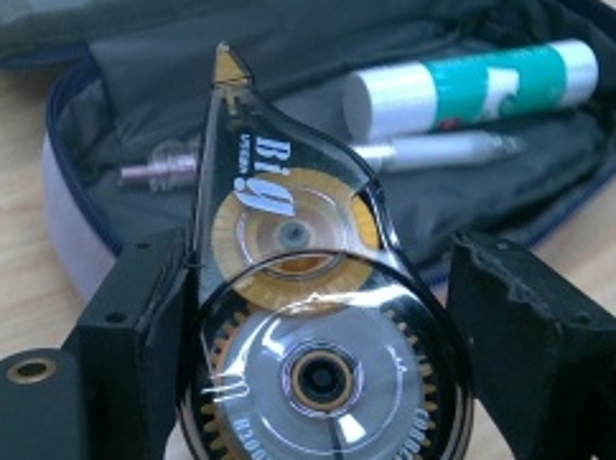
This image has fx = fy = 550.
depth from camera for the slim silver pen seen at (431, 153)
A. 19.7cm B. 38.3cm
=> A
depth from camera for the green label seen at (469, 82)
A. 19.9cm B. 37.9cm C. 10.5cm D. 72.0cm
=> A
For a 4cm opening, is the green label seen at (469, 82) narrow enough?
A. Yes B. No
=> A
